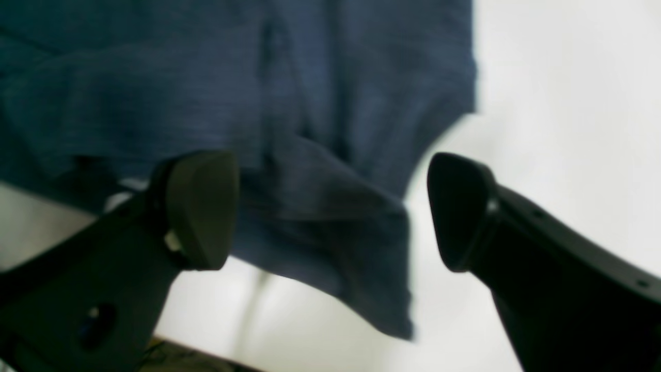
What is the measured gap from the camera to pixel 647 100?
21.8cm

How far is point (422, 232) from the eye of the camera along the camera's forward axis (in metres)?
0.211

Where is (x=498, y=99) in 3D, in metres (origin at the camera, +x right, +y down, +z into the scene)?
(0.127, -0.066, 0.214)

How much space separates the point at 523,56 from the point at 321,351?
0.878 feet

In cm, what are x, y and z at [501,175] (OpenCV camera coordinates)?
(12.9, -0.8, 21.4)

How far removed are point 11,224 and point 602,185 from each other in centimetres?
43.9

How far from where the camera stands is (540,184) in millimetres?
215

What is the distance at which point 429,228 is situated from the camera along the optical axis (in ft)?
0.693

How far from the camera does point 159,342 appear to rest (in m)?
0.199

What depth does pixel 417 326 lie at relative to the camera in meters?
0.209

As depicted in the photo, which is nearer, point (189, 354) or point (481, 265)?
point (481, 265)

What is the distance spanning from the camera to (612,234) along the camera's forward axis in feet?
0.708

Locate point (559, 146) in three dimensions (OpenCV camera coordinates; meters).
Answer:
(0.174, -0.031, 0.215)

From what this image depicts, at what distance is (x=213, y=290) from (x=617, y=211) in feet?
1.025

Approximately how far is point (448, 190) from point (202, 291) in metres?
0.190

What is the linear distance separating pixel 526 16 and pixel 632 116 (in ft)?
0.376

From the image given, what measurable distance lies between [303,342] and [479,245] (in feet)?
0.577

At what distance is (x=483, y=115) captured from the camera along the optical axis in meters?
0.214

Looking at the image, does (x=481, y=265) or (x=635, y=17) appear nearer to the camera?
(x=481, y=265)

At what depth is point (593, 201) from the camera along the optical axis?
216 millimetres
